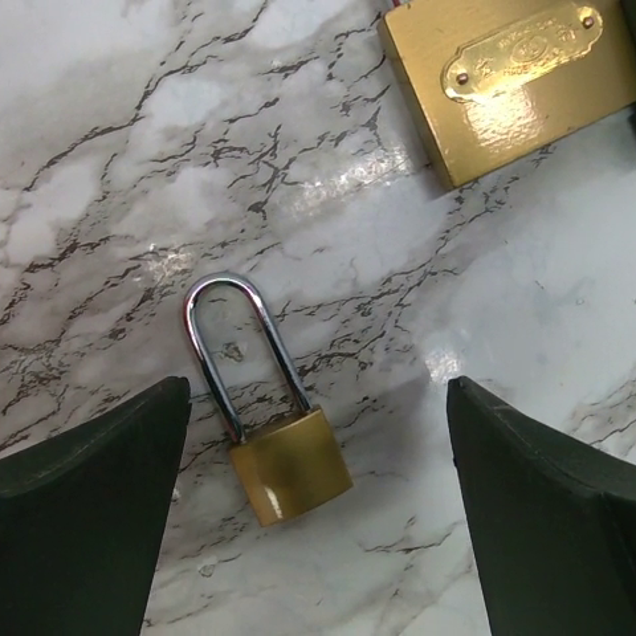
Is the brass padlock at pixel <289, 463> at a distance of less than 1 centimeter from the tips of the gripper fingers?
No

